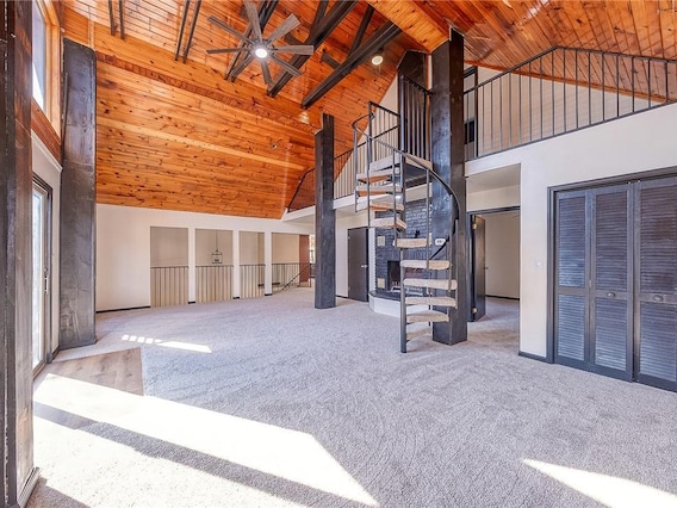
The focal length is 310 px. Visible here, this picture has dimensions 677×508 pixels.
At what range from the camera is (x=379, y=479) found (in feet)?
5.38

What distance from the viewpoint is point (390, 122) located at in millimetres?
7376

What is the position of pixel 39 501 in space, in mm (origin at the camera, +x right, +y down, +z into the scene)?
(-1476, 1220, 1465)

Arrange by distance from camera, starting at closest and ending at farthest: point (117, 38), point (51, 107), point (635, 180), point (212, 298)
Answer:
point (635, 180) < point (51, 107) < point (117, 38) < point (212, 298)

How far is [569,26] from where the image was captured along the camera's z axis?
11.6 feet

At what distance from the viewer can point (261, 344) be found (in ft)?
13.4

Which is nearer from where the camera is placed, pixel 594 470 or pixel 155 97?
pixel 594 470

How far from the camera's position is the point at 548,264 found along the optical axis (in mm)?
3520

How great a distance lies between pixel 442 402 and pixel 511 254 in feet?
23.2

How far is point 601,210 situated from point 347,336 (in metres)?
3.26

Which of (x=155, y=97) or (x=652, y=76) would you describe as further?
(x=155, y=97)

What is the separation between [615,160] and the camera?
3.07 meters

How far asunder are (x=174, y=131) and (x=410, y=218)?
16.4 feet

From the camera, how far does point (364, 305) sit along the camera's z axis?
7.16 metres

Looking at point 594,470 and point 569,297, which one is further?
point 569,297

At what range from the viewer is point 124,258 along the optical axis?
666 centimetres

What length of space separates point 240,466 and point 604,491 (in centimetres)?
191

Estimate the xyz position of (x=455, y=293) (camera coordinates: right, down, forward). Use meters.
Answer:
(1.52, 0.52, 4.06)

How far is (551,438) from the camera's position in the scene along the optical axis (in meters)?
2.04

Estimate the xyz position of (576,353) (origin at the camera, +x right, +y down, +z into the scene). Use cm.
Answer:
(252, 106, 334)

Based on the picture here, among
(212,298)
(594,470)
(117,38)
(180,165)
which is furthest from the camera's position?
(212,298)

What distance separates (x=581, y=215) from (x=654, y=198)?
0.55m

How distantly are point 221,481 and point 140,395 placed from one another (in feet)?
4.79
